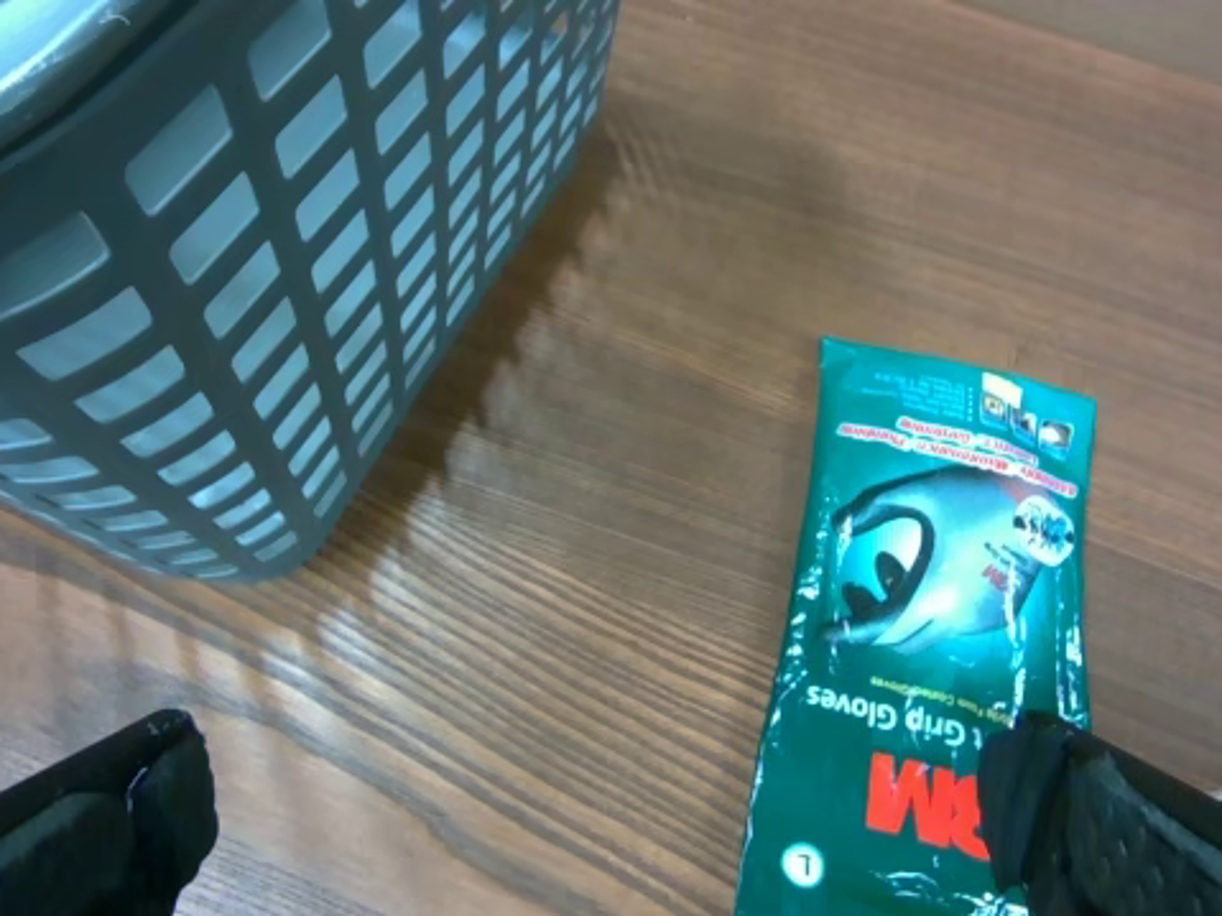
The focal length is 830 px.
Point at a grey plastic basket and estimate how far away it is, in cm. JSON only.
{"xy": [139, 292], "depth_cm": 16.8}
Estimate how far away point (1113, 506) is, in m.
0.41
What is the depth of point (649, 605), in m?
0.37
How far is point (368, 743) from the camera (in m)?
0.34
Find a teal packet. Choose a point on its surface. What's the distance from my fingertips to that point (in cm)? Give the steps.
Where the fingertips would meet: at (600, 754), depth ≈ 9.5 cm
Teal packet: at (932, 636), depth ≈ 35.5 cm
Forward = object depth - fingertip depth = 35.5 - 9.5 = 26.0 cm
Right of the fingertips ≈ 14.0 cm
Down from the fingertips ≈ 4.2 cm
Total distance = √(forward² + right² + down²) = √(26.0² + 14.0² + 4.2²) = 29.8 cm
